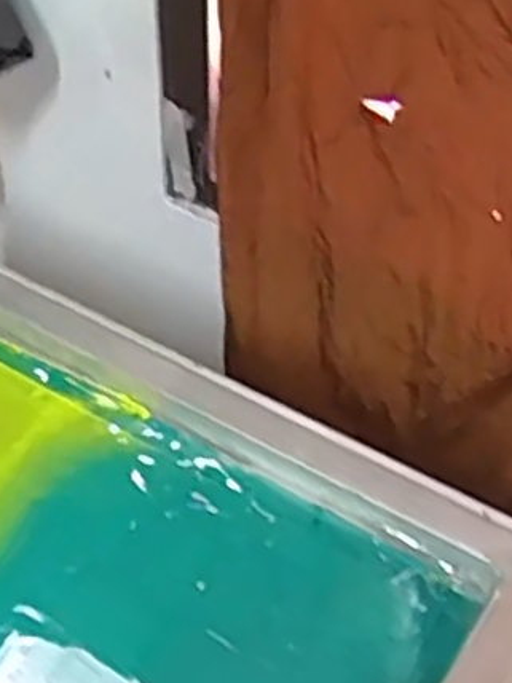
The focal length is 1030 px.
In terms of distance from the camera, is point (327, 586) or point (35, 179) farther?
point (35, 179)

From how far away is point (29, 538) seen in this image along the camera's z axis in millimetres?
630

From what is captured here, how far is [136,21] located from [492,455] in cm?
48.4

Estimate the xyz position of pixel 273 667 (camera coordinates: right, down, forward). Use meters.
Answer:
(0.010, 0.183, 0.573)

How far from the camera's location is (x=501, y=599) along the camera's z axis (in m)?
0.567

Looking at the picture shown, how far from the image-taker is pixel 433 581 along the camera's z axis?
0.608m

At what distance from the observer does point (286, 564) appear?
614mm

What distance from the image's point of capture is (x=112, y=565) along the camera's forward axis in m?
0.617

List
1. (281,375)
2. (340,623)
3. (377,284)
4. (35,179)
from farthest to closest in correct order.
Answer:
(35,179) > (281,375) > (377,284) > (340,623)

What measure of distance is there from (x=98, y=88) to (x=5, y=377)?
1.143 feet

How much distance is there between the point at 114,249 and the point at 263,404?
0.503 m

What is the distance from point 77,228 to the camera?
113.5cm

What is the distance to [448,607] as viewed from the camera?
1.957 ft

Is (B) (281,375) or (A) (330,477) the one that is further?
(B) (281,375)

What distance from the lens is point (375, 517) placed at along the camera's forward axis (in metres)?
0.630

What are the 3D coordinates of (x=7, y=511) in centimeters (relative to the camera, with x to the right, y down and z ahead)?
(-15.5, 10.6, 64.4)

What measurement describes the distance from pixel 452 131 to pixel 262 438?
0.282 metres

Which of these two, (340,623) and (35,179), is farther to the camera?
(35,179)

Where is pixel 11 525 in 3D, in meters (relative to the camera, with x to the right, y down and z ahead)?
(-0.150, 0.114, 0.637)

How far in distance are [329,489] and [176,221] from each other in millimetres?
471

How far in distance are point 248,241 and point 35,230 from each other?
36.5cm

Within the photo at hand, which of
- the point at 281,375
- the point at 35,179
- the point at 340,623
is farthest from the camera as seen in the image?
the point at 35,179

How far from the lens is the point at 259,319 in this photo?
3.114 ft
